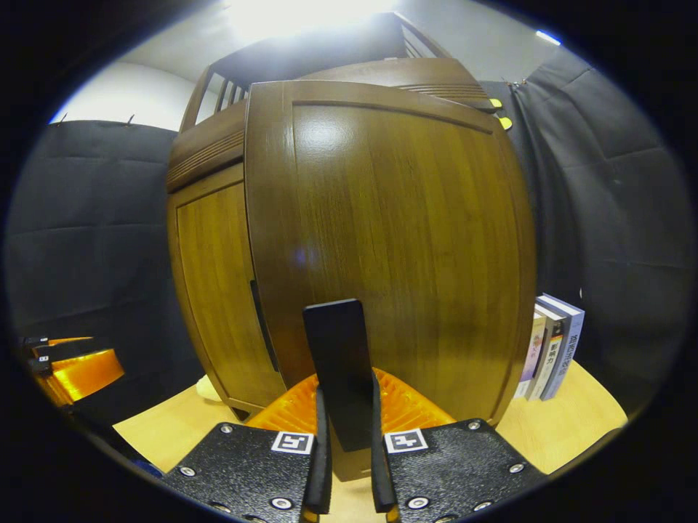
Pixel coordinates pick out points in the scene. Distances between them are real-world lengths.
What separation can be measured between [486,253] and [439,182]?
54mm

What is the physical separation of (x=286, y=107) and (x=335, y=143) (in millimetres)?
41

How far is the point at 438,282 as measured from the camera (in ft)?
0.397

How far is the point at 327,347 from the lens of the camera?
3.70 inches

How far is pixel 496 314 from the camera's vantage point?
125 millimetres

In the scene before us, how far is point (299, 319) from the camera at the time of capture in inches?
4.37

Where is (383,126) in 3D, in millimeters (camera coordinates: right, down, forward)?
(19, -87, 111)

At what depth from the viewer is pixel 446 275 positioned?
0.397ft

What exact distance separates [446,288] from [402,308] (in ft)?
0.092

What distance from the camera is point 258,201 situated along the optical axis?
10.3 centimetres

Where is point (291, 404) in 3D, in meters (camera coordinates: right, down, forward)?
(-0.025, 0.072, 0.082)

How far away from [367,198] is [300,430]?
123mm

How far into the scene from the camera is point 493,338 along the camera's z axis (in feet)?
0.416

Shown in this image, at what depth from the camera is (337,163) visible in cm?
11.0
